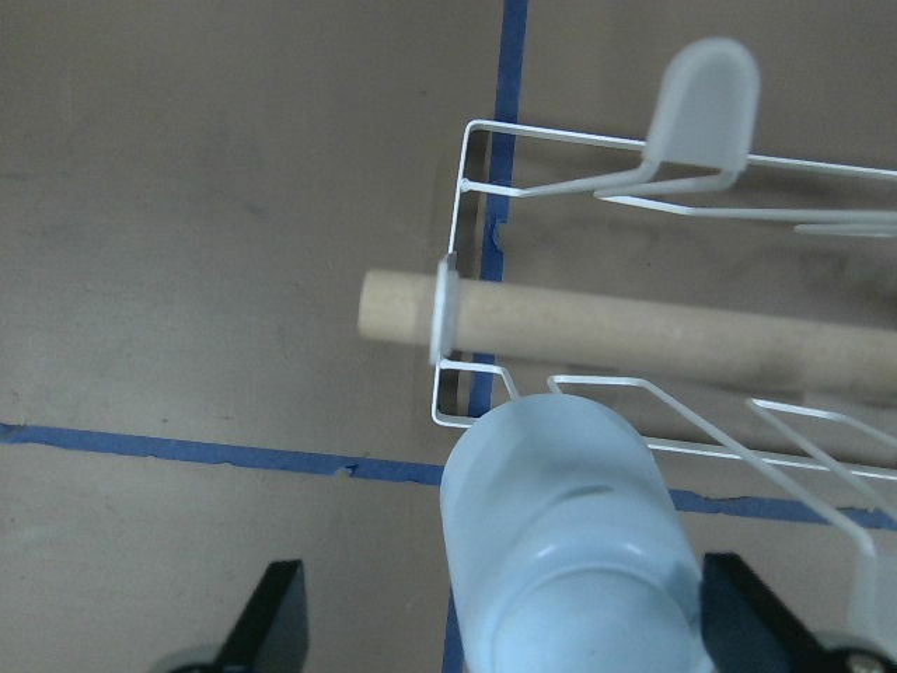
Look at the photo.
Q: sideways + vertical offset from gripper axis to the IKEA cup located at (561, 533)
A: Move 1.3 centimeters to the right and 1.5 centimeters up to align with the IKEA cup located at (561, 533).
